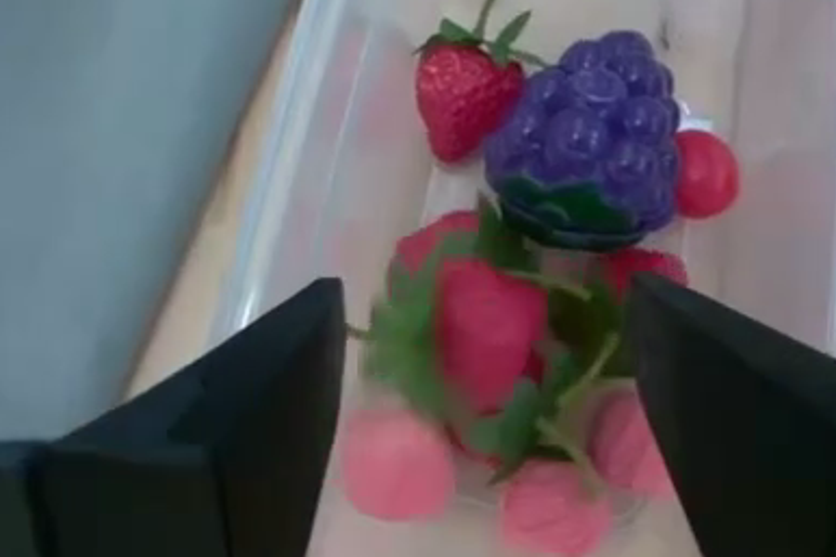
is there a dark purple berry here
yes
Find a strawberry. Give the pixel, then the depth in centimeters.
[488, 326], 15 centimeters
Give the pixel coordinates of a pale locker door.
I can't tell, because I don't see any pale locker door.
